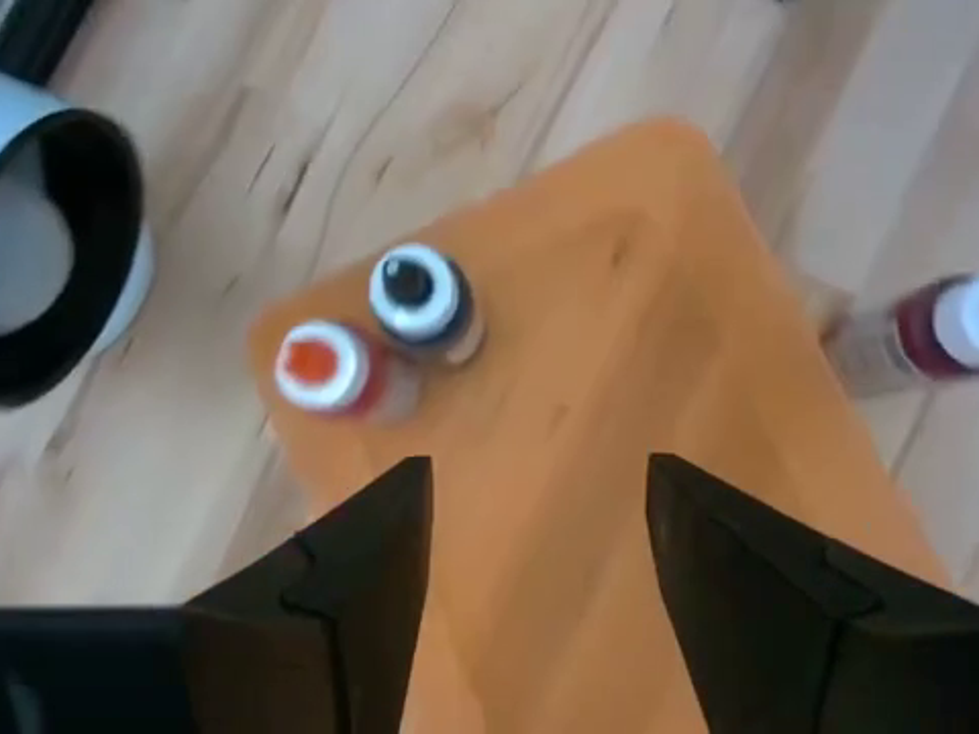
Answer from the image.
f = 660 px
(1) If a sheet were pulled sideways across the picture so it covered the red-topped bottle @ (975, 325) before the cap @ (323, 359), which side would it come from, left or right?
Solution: right
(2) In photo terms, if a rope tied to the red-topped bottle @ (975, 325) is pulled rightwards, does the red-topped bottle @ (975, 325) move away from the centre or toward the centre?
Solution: away from the centre
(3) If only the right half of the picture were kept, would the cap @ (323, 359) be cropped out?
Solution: yes
